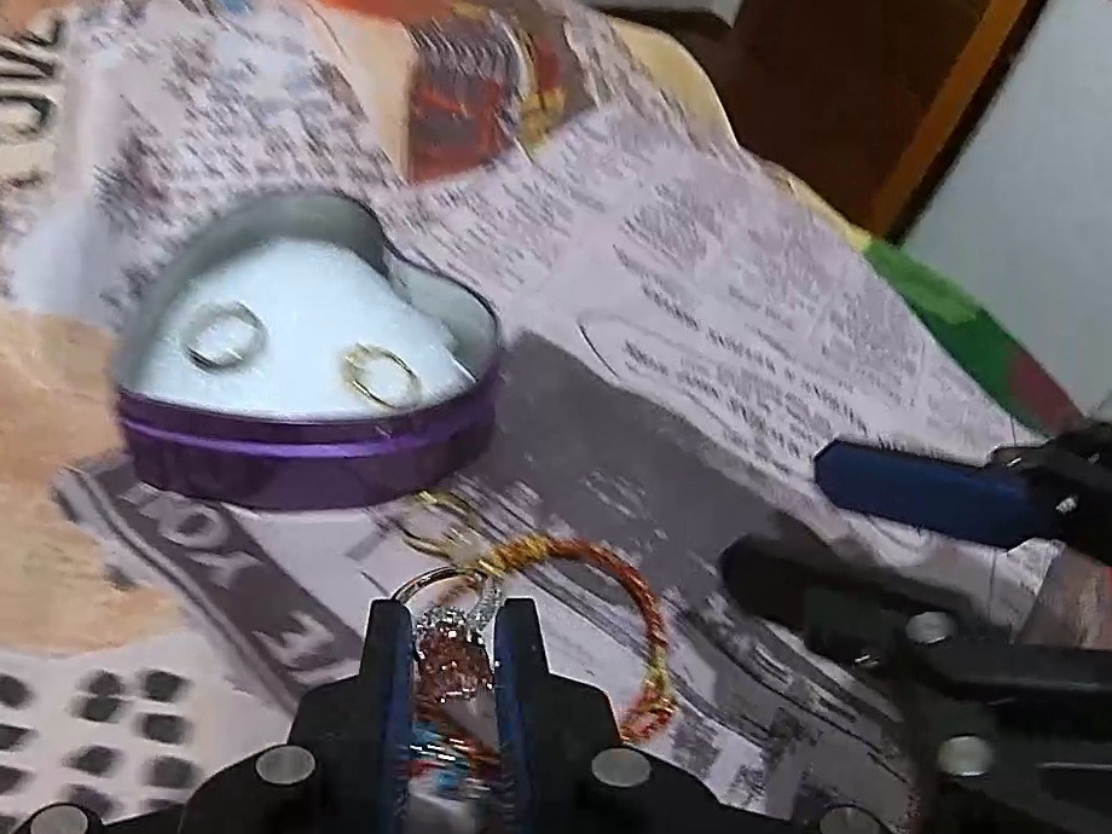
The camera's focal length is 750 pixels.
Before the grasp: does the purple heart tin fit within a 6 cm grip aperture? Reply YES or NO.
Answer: NO.
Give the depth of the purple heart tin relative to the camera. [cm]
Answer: 17.4
